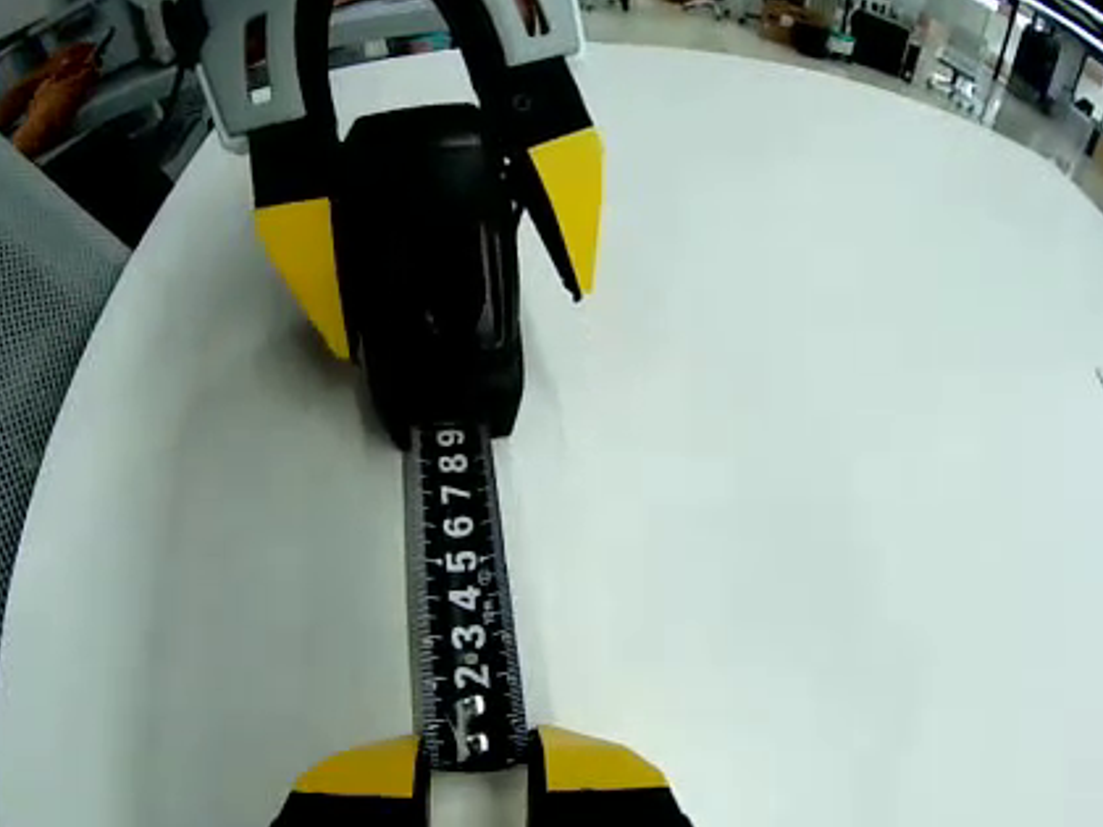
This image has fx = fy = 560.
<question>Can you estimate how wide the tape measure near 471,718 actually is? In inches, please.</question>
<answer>1.0</answer>
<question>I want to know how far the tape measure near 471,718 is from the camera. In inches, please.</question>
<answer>4.6</answer>
